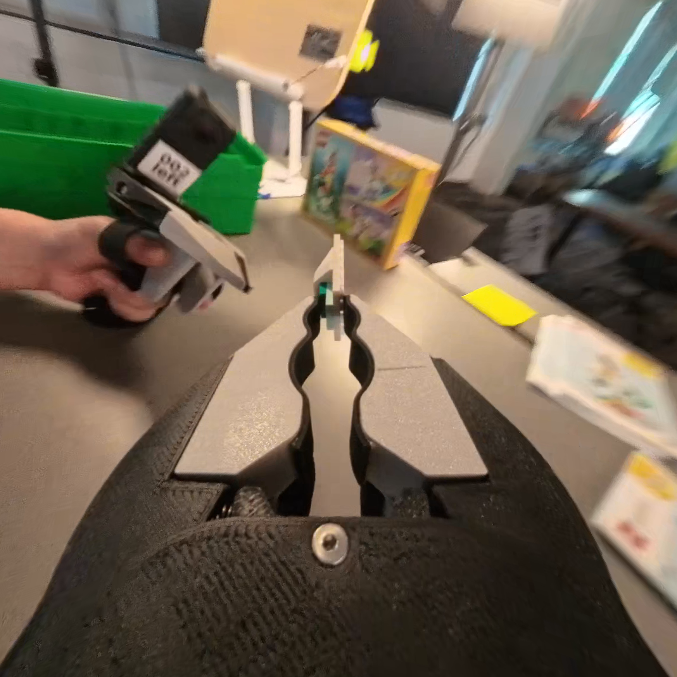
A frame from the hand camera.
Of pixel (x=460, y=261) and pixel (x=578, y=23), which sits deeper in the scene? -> pixel (x=578, y=23)
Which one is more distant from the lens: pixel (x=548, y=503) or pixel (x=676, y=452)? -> pixel (x=676, y=452)
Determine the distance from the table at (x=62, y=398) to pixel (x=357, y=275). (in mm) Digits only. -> 325
